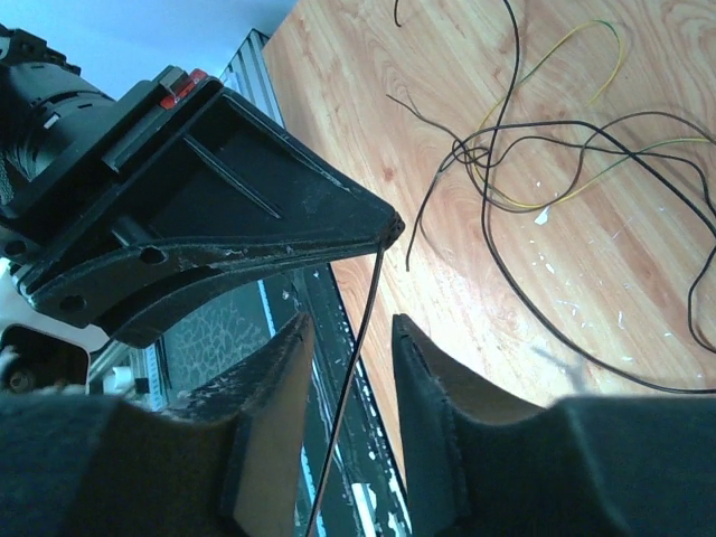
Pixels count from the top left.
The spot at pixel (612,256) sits 31.3 centimetres from the camera.
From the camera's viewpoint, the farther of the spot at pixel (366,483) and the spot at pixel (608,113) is the spot at pixel (366,483).
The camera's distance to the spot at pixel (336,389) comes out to 48.5 centimetres.
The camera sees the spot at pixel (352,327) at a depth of 47.6 centimetres.
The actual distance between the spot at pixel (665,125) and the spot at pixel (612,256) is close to 9.7 centimetres.
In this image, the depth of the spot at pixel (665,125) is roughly 30.0 centimetres.
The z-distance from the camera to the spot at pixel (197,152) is 15.7 centimetres.
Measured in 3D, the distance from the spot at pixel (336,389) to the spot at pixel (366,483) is 10.0 centimetres.
